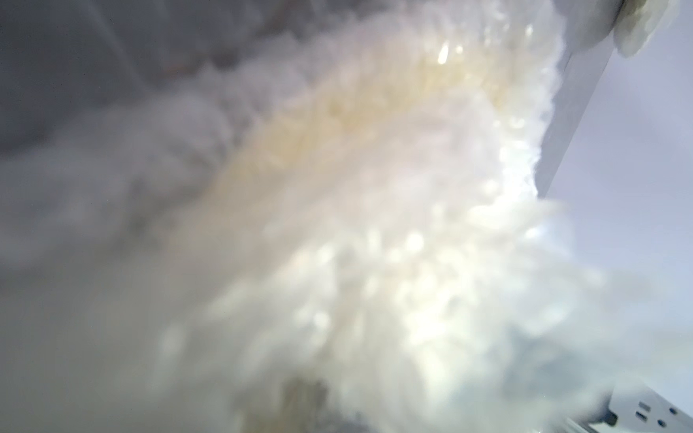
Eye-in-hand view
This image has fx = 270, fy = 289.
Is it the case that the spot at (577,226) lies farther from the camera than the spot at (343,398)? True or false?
true

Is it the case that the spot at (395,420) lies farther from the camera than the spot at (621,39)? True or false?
false

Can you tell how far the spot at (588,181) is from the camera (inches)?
roughly 21.7 inches

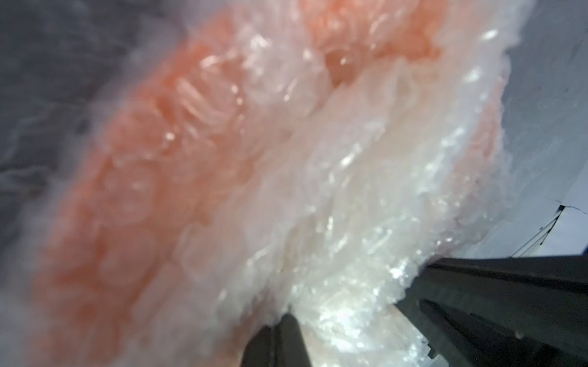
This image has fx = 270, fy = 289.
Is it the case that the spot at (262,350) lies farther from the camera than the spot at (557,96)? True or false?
false

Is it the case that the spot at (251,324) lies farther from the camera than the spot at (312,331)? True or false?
false

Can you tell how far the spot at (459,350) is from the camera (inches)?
roughly 4.3 inches

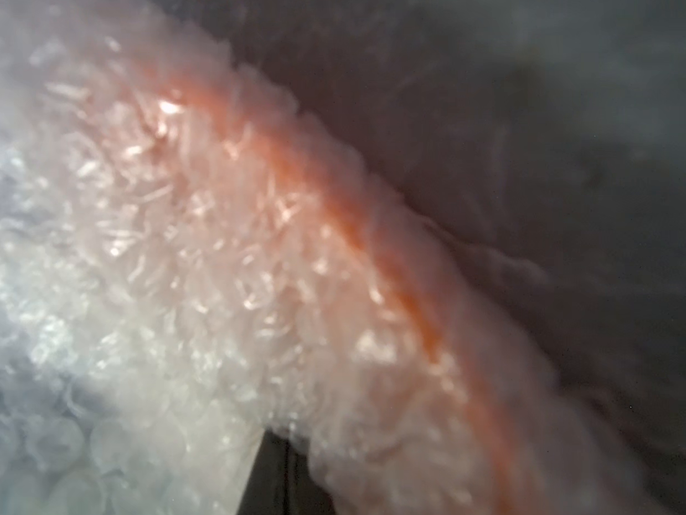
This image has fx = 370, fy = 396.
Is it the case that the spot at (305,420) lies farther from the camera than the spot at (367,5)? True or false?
true

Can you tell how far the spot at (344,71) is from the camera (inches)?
roughly 2.2 inches

